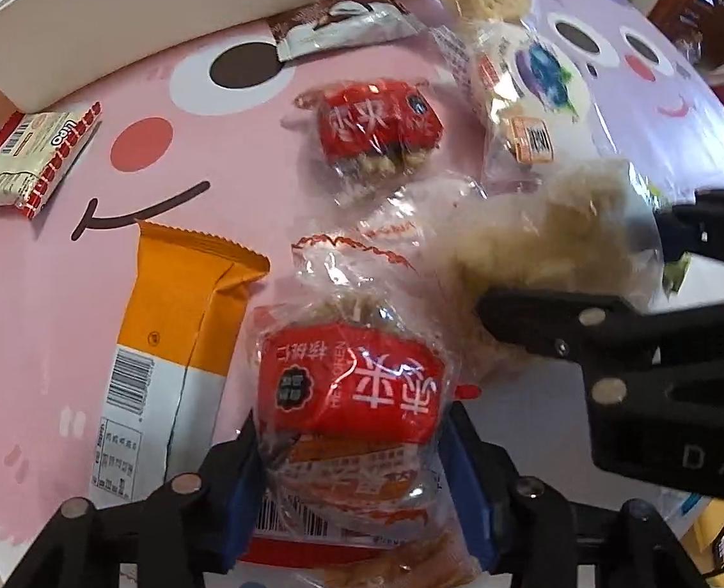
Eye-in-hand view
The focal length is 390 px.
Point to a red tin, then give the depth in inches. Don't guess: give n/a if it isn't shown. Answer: n/a
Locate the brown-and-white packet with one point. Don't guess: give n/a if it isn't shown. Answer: [343, 23]
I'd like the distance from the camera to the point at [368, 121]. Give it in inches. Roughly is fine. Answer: 5
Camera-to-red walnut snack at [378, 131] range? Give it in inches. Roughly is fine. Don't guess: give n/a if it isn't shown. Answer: 5
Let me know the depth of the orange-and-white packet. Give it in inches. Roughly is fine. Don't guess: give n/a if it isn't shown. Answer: 4
